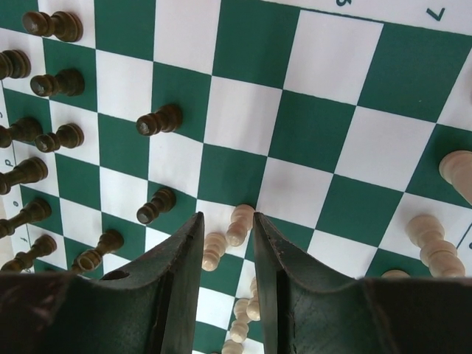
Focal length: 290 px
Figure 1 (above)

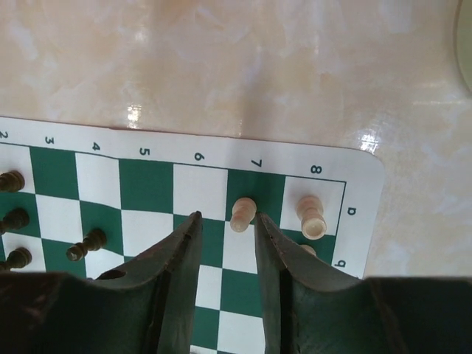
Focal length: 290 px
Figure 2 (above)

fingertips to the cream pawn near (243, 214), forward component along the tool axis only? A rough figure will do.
roughly 16 mm
